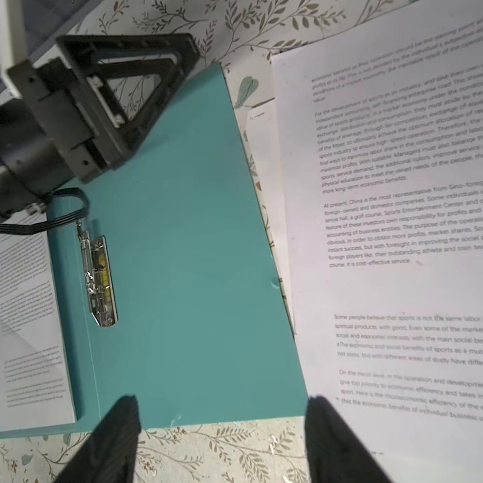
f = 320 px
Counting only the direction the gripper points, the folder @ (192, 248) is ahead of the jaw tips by 21.9 centimeters.
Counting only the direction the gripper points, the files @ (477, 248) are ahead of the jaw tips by 11.8 centimeters.
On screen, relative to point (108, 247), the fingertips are lower.
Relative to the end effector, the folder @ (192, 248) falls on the left.
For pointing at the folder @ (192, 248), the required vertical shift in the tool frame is down.
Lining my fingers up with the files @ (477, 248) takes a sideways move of 16.7 centimeters to the right.
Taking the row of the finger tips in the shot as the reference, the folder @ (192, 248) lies above it.
